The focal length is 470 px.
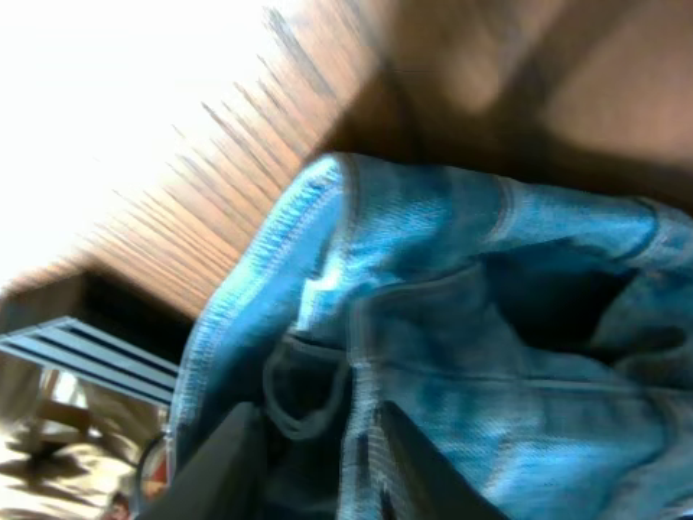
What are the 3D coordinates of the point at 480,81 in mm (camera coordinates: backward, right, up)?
(-100, 28, 37)

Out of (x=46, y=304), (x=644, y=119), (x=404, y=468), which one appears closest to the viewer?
(x=404, y=468)

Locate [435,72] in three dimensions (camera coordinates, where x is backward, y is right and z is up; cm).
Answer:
(-9.8, 1.8, 3.9)

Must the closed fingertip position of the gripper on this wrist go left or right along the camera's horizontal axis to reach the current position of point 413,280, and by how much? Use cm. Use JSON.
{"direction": "right", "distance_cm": 2.3}

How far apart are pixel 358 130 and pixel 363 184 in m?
0.022

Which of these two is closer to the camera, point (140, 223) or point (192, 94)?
point (192, 94)

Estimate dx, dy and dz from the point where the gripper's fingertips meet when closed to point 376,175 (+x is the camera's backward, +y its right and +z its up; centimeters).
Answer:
(-0.3, 1.3, 5.1)

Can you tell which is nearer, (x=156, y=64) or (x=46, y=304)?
(x=156, y=64)

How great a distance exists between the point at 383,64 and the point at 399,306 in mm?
54

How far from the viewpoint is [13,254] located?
160 millimetres

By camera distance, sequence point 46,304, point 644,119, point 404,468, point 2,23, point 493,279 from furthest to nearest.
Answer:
point 46,304 → point 493,279 → point 644,119 → point 2,23 → point 404,468

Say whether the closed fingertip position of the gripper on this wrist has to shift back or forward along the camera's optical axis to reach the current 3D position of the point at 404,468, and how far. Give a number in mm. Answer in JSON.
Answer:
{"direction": "back", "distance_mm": 27}

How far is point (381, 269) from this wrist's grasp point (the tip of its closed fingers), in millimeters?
37

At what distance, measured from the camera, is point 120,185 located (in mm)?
129

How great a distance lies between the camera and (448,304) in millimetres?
119

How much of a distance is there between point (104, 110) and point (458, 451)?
0.114 metres

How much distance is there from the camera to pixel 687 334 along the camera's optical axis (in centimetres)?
14.4

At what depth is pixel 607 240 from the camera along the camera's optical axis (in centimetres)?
12.3

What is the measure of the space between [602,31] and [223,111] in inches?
3.11

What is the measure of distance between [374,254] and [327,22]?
0.155ft

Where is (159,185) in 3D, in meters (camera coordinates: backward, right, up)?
(-0.128, -0.053, 0.021)

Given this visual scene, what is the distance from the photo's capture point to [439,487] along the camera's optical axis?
61 mm

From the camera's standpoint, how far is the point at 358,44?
9.3 centimetres

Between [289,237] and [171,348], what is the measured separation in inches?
4.62

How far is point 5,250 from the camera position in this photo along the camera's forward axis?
0.159m

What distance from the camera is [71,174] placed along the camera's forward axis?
0.125m

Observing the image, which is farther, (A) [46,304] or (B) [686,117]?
(A) [46,304]
